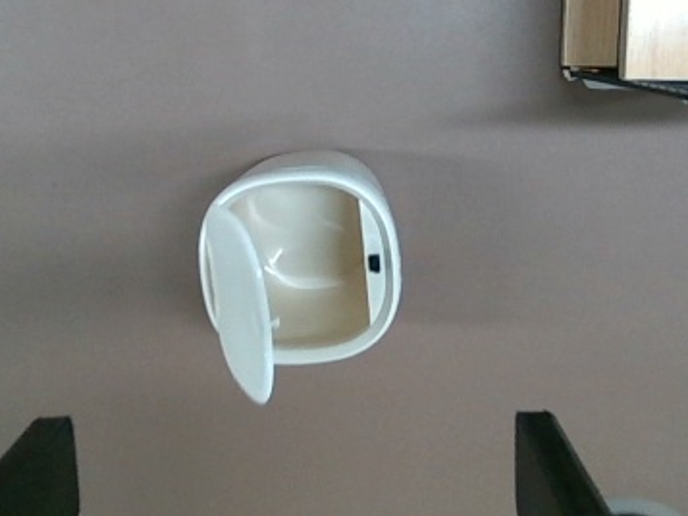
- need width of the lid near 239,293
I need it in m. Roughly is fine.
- The estimated width of the lid near 239,293 is 0.04 m.
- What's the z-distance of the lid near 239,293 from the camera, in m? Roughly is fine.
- The camera sees the lid near 239,293 at a depth of 0.49 m.
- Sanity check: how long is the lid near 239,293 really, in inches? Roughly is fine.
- The maximum extent of the lid near 239,293 is roughly 5 in.
